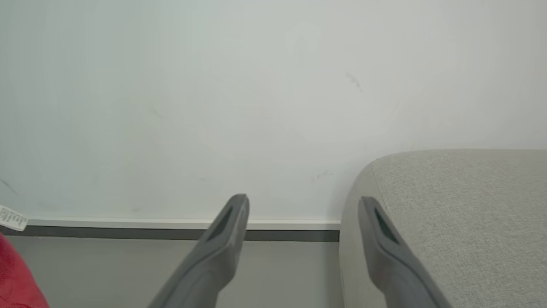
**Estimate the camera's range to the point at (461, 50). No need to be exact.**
approx. 0.51 metres

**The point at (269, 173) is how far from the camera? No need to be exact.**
approx. 0.68 metres

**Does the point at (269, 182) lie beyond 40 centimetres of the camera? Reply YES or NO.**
YES

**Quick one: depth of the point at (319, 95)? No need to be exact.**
approx. 0.59 metres

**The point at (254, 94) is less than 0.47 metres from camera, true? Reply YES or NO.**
NO

